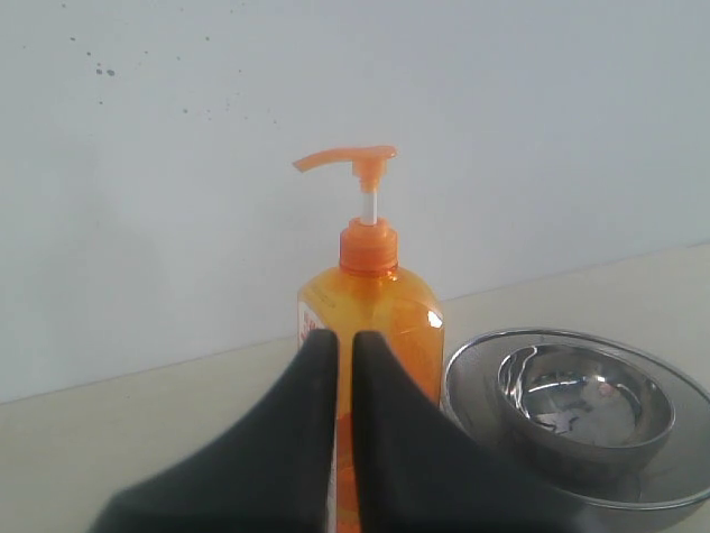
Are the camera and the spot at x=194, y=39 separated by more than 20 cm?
Yes
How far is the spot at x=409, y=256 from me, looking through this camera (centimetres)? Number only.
70.7
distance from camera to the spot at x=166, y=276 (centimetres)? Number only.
58.3
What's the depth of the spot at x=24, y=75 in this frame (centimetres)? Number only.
46.8
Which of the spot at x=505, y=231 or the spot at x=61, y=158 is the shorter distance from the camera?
spot at x=61, y=158
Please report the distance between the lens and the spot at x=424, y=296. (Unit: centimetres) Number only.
33.3
